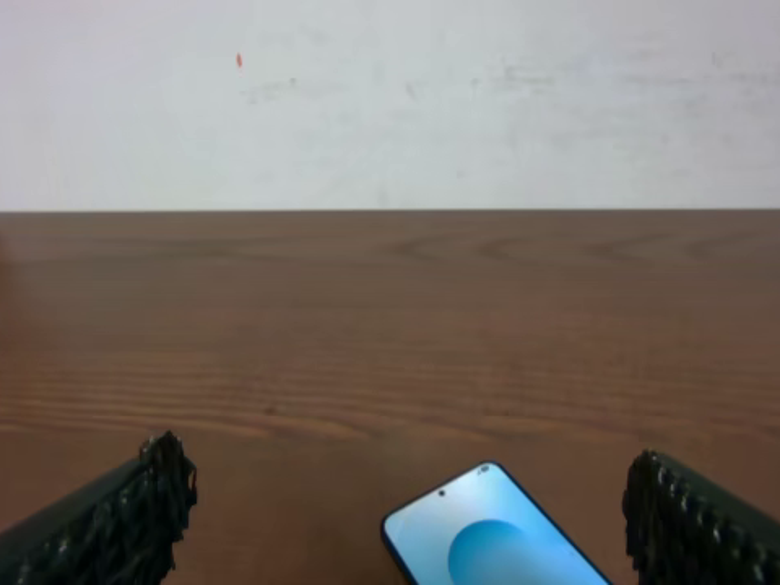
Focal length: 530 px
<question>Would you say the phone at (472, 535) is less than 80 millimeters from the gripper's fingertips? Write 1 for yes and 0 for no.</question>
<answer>0</answer>
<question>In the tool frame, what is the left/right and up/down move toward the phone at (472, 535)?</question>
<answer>right: 31 millimeters and down: 144 millimeters</answer>
